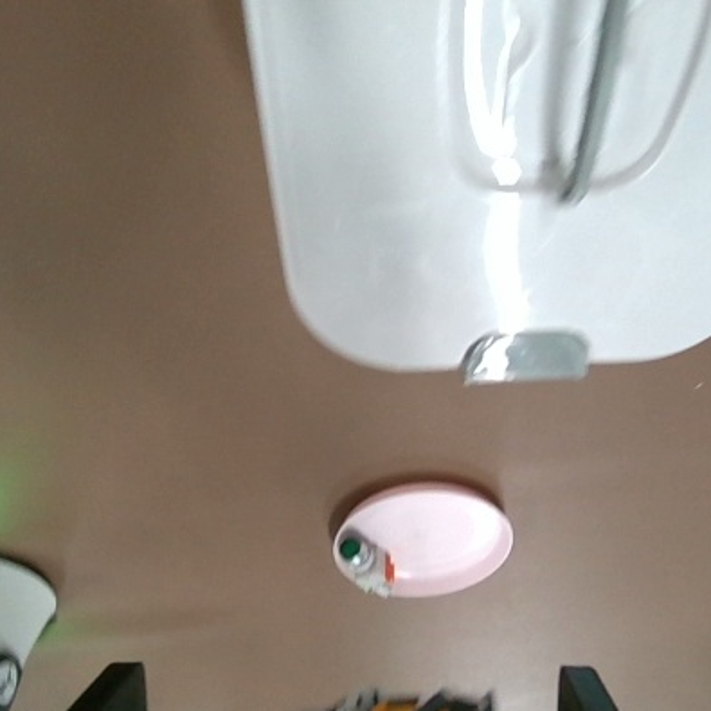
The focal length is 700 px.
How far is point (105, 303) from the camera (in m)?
0.50
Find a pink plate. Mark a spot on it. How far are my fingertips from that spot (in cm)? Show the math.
Where the fingertips would meet: pixel (352, 703), depth ≈ 16.4 cm
Pink plate: pixel (445, 539), depth ≈ 72.0 cm
Ahead = object depth − fingertip depth = 72.0 − 16.4 = 55.6 cm
Right of the fingertips ≈ 6.1 cm
Down from the fingertips ≈ 4.0 cm
Straight-line distance = √(ahead² + right² + down²) = √(55.6² + 6.1² + 4.0²) = 56.1 cm
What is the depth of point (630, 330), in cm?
35.1
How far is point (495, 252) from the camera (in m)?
0.32
